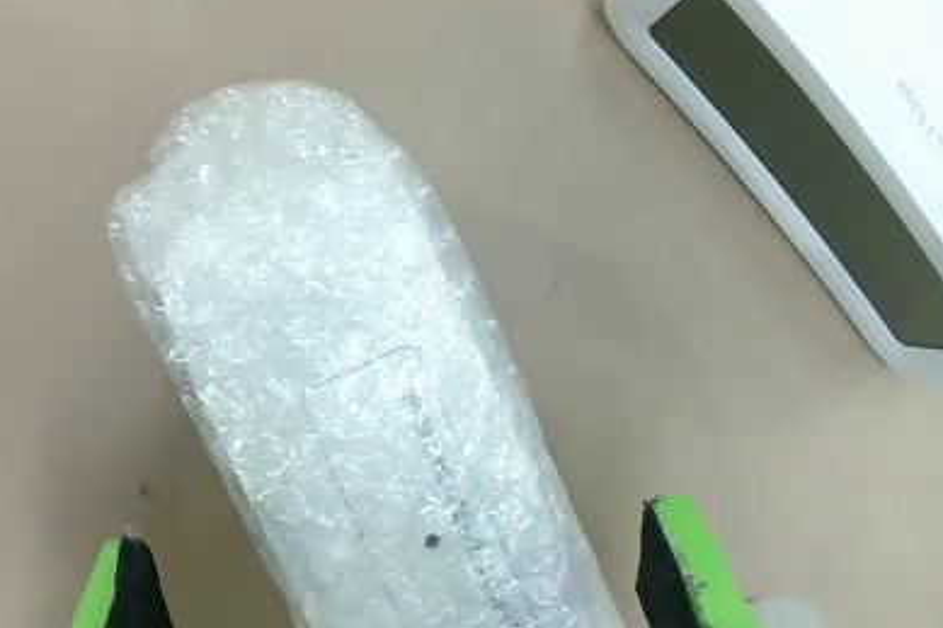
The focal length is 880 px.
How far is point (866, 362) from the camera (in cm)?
22.0
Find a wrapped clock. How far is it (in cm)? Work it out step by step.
Position in the image: (369, 571)
Edge pixels: (254, 540), (530, 404)
Apparent size = √((530 − 254)² + (540 − 404)²) = 308 px
Real size ≈ 5.4 cm
Depth = focal length × real size / apparent size = 880 × 5.4 / 308 = 15.4 cm
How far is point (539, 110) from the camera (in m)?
0.221
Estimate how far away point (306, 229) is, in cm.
14.7
